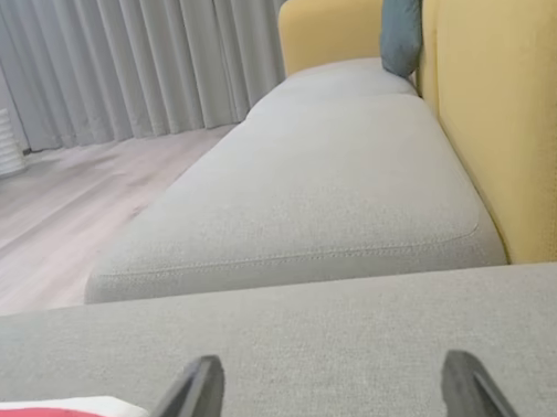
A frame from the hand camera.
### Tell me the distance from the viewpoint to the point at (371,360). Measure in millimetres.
~341 mm

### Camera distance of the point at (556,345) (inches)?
~12.7 in

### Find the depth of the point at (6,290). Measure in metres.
~1.700 m

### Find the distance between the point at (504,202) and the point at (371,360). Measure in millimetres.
~421 mm

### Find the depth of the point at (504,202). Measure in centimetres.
~68.2 cm

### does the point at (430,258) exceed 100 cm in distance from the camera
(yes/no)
No

